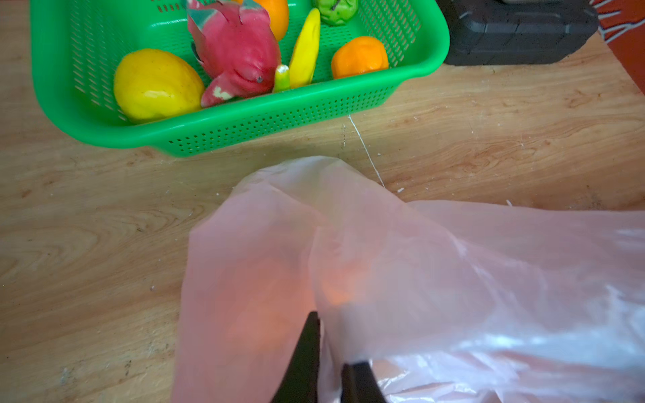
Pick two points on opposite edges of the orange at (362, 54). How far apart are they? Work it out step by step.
Actual span ~ 6.2 cm
Edge pixels: (332, 61), (385, 50)
Apparent span = sqrt((385 - 332)**2 + (61 - 50)**2) = 54 px
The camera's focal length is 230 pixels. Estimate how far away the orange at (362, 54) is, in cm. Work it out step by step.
Depth = focal length * actual span / apparent span = 230 * 6.2 / 54 = 26.4 cm
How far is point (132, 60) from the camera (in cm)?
20.7
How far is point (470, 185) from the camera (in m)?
0.306
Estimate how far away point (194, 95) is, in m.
0.230
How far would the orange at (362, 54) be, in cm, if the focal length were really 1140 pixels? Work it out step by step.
Depth = focal length * actual span / apparent span = 1140 * 6.2 / 54 = 130.9 cm
